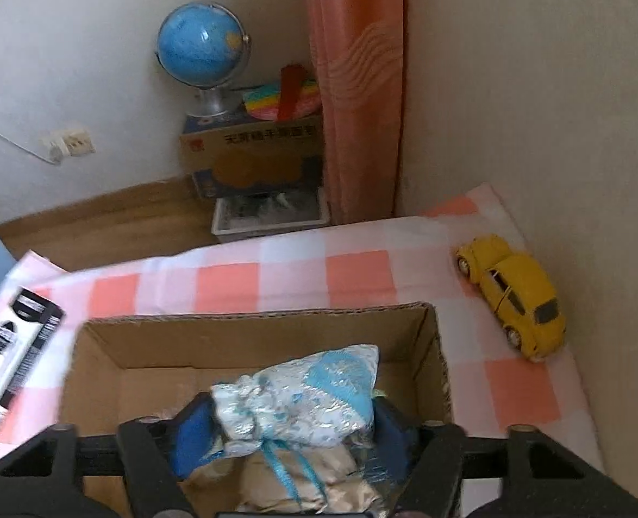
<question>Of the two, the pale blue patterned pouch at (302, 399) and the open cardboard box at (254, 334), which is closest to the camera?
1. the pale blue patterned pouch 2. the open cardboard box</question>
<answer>1.</answer>
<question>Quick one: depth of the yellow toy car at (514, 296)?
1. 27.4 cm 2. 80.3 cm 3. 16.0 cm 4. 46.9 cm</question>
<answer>1.</answer>
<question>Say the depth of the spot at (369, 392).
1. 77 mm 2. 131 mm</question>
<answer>2.</answer>
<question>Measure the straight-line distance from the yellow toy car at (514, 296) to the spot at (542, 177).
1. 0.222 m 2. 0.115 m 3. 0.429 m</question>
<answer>2.</answer>
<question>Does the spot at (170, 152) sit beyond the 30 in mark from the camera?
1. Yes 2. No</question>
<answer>1.</answer>
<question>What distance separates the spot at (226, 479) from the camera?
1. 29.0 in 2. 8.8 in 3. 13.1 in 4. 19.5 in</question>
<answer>2.</answer>
